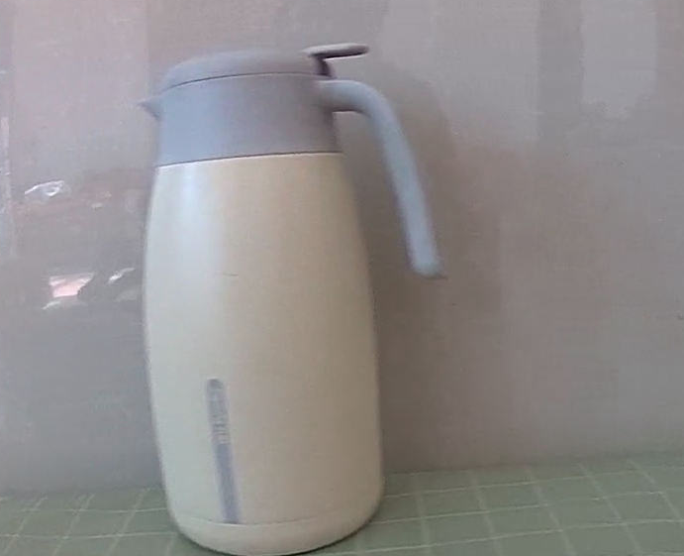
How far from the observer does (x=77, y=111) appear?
48.6cm

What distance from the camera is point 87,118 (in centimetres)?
48.6

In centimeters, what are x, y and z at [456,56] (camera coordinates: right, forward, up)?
(7.0, 46.9, 14.7)

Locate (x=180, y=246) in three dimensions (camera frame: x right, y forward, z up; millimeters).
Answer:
(-82, 372, 18)

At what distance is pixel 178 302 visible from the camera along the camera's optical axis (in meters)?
0.373

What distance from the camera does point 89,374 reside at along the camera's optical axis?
0.503 metres

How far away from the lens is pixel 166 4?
47.5cm

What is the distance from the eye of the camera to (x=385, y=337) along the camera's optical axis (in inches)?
19.21

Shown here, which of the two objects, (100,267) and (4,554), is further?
(100,267)

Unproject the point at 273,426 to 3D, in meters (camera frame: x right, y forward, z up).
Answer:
(-0.035, 0.366, -0.073)

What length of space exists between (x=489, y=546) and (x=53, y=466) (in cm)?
32.8

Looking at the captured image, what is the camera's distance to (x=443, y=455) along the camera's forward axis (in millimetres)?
493

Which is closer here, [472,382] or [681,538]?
[681,538]

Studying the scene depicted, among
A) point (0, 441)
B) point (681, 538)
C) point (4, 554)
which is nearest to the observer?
point (681, 538)

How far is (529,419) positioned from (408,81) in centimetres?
24.3

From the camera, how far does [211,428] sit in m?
0.366

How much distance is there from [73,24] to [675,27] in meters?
0.412

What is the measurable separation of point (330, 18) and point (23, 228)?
0.828 ft

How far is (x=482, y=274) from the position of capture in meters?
0.481

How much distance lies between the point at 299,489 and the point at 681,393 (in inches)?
11.40

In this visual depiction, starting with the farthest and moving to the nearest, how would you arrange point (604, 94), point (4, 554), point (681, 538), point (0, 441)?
point (0, 441)
point (604, 94)
point (4, 554)
point (681, 538)

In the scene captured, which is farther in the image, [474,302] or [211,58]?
[474,302]

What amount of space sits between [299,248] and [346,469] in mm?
120
